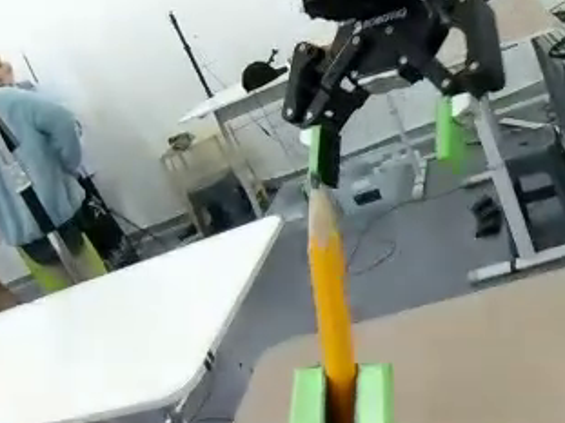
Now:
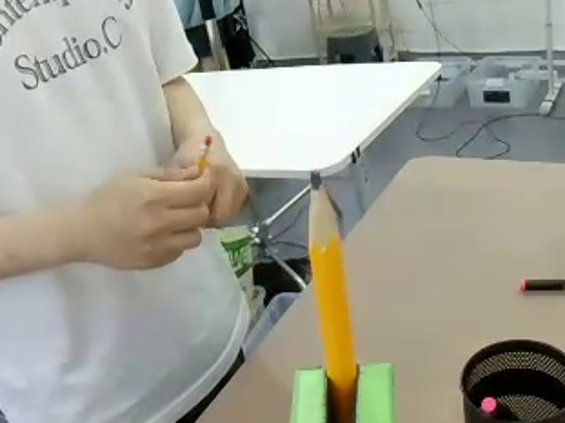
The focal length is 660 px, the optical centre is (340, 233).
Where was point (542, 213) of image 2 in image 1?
[406, 382]
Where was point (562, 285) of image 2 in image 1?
out of view
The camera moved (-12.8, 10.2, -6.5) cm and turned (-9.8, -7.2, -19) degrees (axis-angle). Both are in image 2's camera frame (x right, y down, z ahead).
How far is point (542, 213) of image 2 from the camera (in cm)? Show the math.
Same point in image 1: (406, 382)
Lens distortion: too large to triangulate
Estimated depth: about 81.4 cm
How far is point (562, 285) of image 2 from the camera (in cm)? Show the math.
Same point in image 1: out of view, so can't triangulate
Estimated depth: about 67.1 cm
